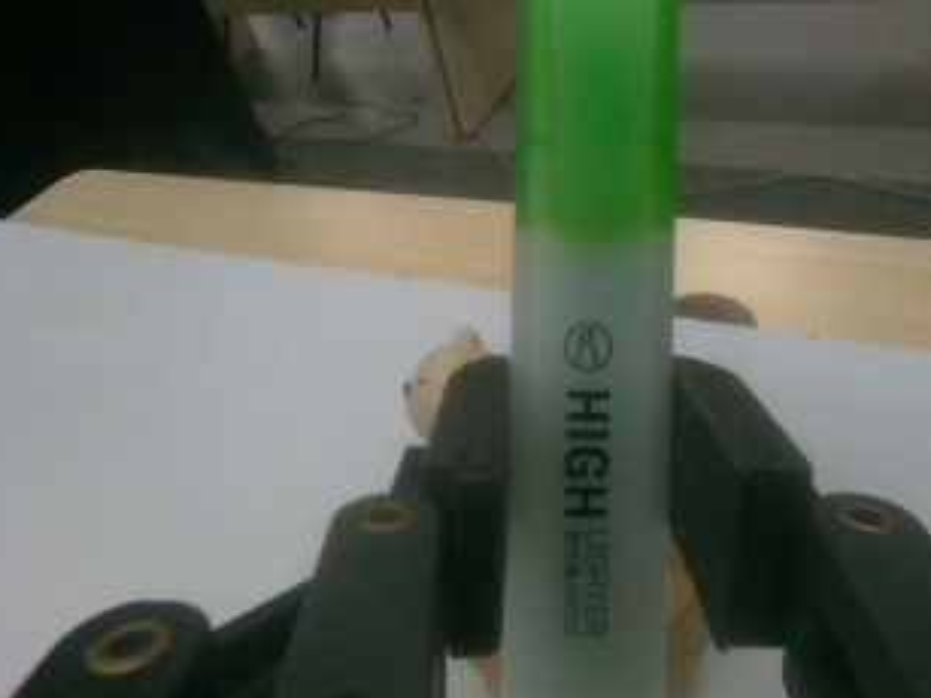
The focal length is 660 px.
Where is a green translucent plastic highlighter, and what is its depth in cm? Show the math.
Position in the image: (583, 638)
Endpoints: (513, 362), (668, 365)
Apparent size = sqrt((668 - 513)**2 + (365 - 362)**2) = 155 px
Real size ~ 2.0 cm
Distance = focal length * real size / apparent size = 660 * 2.0 / 155 = 8.5 cm
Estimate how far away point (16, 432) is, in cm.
32.2
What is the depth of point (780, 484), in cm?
7.0
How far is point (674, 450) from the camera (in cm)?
8.9
